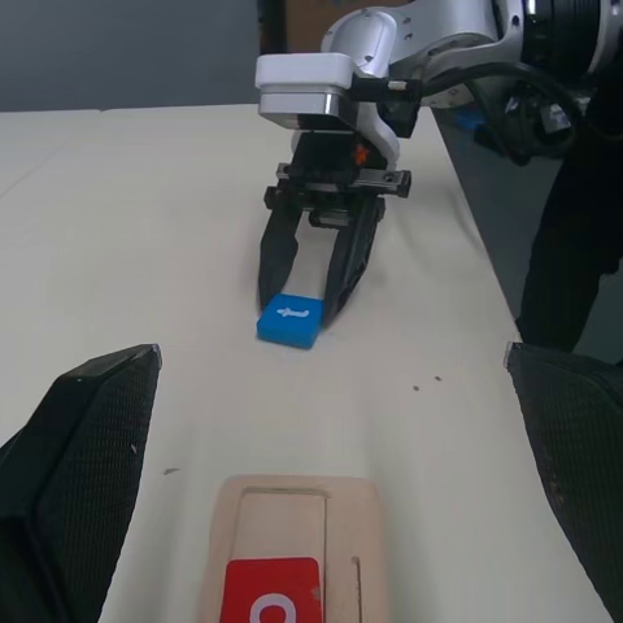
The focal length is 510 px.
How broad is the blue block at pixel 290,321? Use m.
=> I'd put it at 0.034 m.
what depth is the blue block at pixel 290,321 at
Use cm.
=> Estimated at 28.8 cm.
